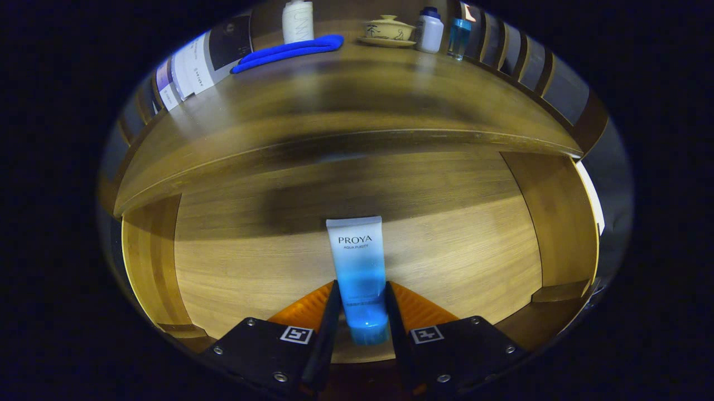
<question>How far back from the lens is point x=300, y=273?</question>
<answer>About 14.2 centimeters</answer>
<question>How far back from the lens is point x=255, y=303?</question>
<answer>About 12.7 centimeters</answer>
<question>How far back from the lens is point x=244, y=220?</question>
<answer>About 15.7 centimeters</answer>
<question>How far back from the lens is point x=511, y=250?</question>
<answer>About 15.1 centimeters</answer>
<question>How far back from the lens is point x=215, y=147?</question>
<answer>About 18.6 centimeters</answer>
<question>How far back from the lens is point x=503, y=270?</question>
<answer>About 14.3 centimeters</answer>
